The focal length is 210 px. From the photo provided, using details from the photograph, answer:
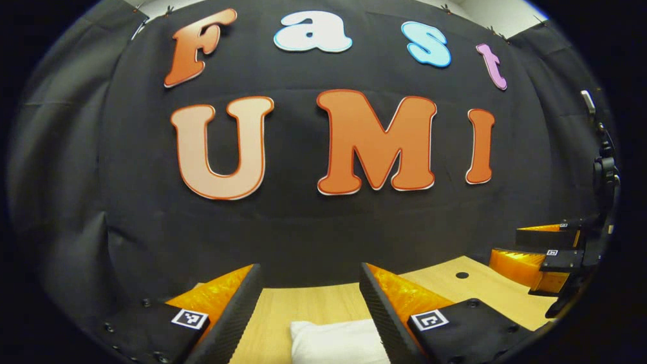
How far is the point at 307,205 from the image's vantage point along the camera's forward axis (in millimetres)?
598

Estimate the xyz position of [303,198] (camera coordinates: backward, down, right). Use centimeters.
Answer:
(-59.1, 5.3, -5.7)

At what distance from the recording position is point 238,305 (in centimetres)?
8.1

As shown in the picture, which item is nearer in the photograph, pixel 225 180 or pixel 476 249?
pixel 225 180

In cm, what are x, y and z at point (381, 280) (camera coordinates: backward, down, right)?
(-10.8, 6.8, 3.6)

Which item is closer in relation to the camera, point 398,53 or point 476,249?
point 398,53

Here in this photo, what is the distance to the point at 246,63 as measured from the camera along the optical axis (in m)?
0.472

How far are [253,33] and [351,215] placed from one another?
727mm

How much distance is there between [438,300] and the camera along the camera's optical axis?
0.077 meters

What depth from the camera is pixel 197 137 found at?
19.58 inches

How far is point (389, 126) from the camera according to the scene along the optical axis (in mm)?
556

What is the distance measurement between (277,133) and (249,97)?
140 mm

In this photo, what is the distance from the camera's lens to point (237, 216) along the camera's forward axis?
577 millimetres

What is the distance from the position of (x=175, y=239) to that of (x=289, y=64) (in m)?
0.731

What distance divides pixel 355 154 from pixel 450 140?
370 mm

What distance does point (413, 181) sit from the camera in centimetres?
60.1

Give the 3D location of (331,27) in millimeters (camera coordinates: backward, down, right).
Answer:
(-469, -544, 36)

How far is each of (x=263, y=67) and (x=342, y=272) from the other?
796 millimetres

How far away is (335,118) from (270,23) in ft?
1.421

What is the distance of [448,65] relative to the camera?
556mm
